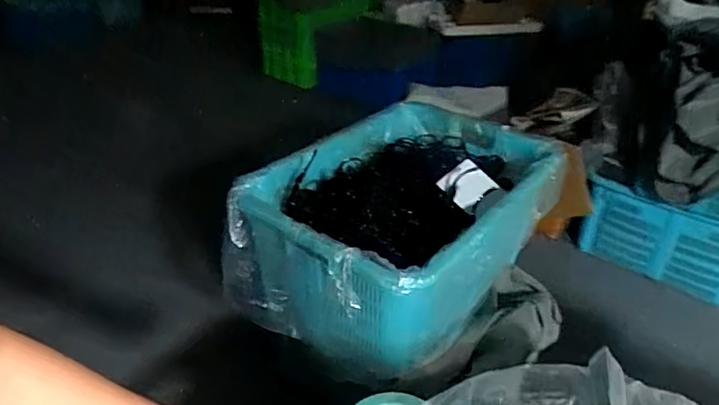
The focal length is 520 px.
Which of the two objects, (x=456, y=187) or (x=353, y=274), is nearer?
(x=353, y=274)

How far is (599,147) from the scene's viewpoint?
1.701 metres

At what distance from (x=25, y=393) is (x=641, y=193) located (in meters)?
1.694

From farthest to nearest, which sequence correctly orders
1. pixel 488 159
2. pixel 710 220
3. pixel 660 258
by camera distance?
1. pixel 660 258
2. pixel 710 220
3. pixel 488 159

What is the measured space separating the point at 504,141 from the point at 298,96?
1225 mm

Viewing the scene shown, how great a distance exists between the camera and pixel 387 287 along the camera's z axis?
832 mm

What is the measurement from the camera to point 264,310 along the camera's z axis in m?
1.041

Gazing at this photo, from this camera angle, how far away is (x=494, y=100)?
2.501 meters

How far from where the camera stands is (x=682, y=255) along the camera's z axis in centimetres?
168.6

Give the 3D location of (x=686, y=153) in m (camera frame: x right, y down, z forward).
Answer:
(0.919, -0.136, 1.450)

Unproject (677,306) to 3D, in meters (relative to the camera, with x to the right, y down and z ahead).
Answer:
(1.109, 0.361, 1.798)

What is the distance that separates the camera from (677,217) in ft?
5.227

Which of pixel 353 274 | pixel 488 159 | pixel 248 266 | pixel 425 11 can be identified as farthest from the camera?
pixel 425 11

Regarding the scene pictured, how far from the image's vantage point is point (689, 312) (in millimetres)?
1795

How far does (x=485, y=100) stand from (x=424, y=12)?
19.59 inches

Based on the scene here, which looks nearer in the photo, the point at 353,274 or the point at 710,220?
the point at 353,274

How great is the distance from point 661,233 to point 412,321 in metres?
1.142

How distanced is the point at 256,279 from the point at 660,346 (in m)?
1.630

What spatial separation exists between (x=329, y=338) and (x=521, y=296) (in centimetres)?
47.9

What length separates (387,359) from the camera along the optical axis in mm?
971

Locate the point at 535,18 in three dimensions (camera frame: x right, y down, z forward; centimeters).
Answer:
(78.2, -81.8, 229.0)

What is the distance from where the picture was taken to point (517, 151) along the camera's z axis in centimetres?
125.9
